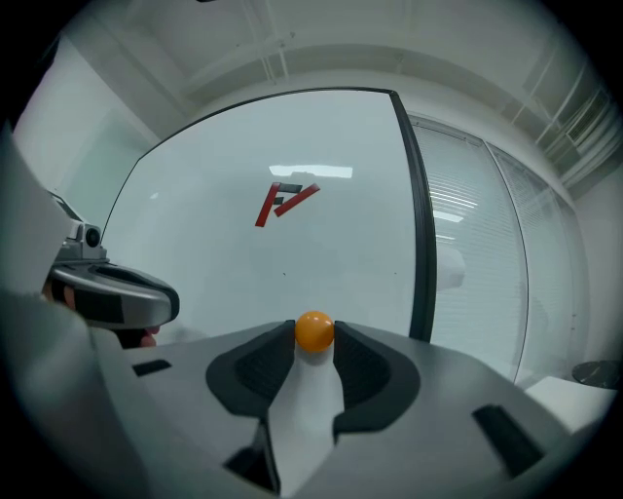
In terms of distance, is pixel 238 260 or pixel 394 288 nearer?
pixel 394 288

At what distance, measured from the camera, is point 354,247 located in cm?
12.7

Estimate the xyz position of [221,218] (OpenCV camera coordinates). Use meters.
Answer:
(-0.112, -0.037, 0.162)

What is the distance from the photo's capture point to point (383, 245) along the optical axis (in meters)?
0.123

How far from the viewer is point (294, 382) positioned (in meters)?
0.101

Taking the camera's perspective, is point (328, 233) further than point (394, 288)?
Yes

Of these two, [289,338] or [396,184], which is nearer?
[289,338]

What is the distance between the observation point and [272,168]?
0.562 ft

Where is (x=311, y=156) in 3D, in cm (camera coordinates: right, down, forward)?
(-0.2, -11.6, 16.7)

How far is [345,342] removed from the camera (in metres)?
0.083

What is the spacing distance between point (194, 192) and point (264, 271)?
19.1cm

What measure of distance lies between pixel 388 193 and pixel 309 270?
0.365 feet

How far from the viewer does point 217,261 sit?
0.146 m

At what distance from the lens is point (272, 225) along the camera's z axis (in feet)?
0.480

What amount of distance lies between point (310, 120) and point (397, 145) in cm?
14.3

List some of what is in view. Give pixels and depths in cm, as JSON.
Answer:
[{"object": "small orange ball magnet", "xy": [315, 330], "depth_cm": 10.5}]

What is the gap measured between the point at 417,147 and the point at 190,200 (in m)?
0.341

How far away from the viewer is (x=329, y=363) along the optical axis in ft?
0.337
